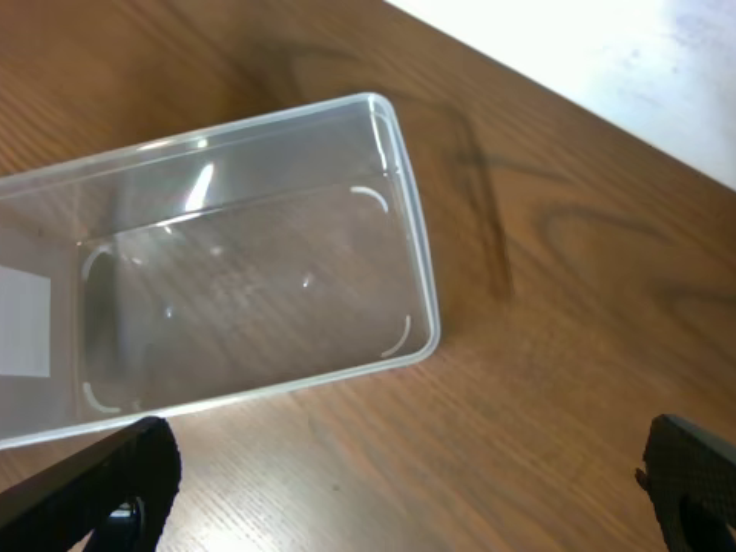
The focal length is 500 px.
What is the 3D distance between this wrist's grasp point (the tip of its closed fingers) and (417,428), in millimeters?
288

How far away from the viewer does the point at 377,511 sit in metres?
0.359

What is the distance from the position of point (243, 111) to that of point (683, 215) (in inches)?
15.38

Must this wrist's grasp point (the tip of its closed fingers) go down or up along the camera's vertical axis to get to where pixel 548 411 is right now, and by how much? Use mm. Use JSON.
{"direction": "down", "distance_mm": 65}

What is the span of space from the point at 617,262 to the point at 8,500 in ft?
1.292

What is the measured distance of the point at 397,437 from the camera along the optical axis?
1.214 feet

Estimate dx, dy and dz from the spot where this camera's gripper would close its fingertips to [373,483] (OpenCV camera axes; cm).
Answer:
(-0.2, 11.8, 27.0)

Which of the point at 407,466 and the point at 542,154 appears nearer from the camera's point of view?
the point at 407,466

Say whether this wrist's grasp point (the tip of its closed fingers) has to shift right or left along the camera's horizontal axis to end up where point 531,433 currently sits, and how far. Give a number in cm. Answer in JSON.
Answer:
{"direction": "right", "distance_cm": 11.3}

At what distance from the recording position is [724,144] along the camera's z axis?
0.341 m

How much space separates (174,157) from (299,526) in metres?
0.277

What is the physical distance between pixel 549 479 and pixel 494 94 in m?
0.317

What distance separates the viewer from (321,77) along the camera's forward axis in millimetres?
464

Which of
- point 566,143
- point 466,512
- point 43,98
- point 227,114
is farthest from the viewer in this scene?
point 43,98

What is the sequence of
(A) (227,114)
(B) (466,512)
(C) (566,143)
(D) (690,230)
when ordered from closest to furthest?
(B) (466,512) → (D) (690,230) → (C) (566,143) → (A) (227,114)

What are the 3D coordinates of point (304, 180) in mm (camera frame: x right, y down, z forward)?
(-52, -80, 420)

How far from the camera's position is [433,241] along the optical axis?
0.406m

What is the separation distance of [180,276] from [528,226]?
29.5cm

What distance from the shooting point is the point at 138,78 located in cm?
49.8

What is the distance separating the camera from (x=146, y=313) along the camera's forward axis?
0.431 meters

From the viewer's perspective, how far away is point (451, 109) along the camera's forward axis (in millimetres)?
434

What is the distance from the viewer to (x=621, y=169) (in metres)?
0.393

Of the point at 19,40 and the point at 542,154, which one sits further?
the point at 19,40

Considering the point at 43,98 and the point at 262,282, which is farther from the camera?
the point at 43,98

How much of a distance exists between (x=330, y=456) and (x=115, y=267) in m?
0.249

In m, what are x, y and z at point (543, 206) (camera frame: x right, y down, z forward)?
(0.144, -0.057, 0.397)

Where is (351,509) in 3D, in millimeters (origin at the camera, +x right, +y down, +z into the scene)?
(-11, 170, 363)
